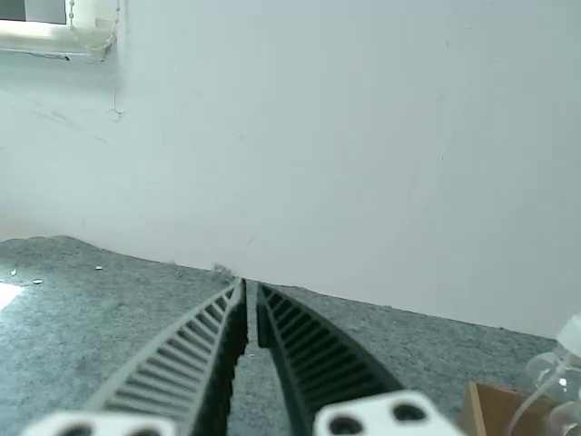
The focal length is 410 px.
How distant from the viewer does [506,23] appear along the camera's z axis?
0.383m

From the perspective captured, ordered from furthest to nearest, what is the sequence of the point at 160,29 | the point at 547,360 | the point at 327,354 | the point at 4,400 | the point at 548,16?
the point at 160,29 > the point at 548,16 > the point at 4,400 > the point at 547,360 > the point at 327,354

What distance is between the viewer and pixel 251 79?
44.9 centimetres

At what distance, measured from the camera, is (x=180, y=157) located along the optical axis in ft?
1.623

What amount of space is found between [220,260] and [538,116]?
385 mm

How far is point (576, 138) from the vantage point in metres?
0.398

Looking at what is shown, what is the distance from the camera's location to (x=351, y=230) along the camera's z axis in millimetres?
474

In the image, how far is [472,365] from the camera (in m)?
0.395

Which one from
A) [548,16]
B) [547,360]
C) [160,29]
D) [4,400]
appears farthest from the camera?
[160,29]

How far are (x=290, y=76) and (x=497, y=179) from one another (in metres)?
0.241

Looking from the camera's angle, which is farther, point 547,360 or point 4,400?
point 4,400

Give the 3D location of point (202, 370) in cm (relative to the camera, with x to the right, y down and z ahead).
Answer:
(-1.9, 3.3, 8.9)

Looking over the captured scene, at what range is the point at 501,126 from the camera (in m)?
0.409

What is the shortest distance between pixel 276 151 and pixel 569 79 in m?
0.295

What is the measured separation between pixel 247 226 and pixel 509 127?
30.3 centimetres

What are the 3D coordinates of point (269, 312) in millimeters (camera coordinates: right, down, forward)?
(-6, 26, 113)

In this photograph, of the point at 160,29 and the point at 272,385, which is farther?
the point at 160,29

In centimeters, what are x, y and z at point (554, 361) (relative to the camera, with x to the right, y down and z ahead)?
(15.5, 8.3, 23.9)

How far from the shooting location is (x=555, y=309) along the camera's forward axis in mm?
449

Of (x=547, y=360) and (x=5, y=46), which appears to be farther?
(x=5, y=46)

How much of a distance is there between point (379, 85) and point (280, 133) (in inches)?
4.60

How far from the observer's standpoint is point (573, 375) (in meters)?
0.233

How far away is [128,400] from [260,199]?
0.411 m
